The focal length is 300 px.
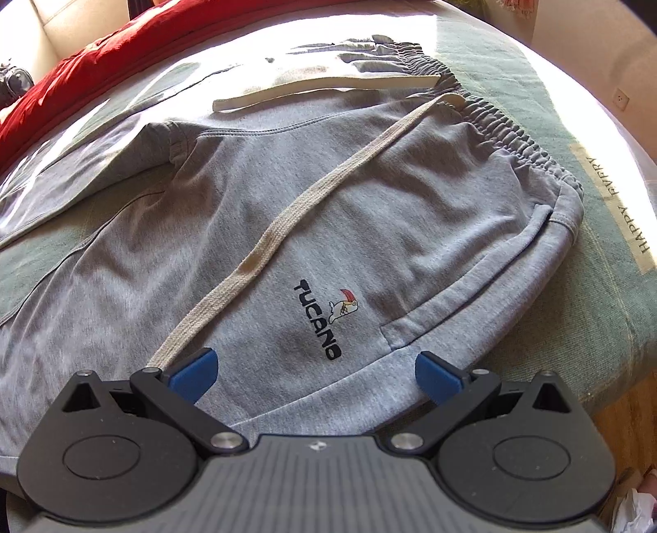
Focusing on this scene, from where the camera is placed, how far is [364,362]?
16.2cm

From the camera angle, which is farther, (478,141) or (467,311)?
(478,141)

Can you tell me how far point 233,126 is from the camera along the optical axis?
0.269m

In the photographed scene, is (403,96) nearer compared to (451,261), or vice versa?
(451,261)

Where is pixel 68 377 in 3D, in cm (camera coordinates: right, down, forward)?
(-20.2, 7.7, 17.8)

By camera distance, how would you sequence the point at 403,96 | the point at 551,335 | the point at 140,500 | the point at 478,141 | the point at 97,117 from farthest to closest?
the point at 97,117
the point at 403,96
the point at 478,141
the point at 551,335
the point at 140,500

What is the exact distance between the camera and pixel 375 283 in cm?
17.6

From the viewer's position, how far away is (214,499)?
42 mm

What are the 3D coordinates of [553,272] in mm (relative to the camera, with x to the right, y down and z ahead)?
(149, -7, 151)

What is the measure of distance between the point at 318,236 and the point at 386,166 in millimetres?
76

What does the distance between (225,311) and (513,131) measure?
0.891ft

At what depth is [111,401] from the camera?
0.061 m

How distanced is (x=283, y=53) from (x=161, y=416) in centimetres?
43.8

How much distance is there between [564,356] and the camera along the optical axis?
0.479 feet

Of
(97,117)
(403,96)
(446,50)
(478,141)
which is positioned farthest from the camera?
(97,117)

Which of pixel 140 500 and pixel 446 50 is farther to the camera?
pixel 446 50

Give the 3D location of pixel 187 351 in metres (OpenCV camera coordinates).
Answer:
(-0.081, 0.043, 0.175)

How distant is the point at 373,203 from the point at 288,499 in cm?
18.8

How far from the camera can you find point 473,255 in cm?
17.5

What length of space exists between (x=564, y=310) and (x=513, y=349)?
5.4 cm

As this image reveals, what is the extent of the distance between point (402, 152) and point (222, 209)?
138mm

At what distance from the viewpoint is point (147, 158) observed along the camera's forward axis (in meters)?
0.252

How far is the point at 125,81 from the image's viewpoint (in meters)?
0.512
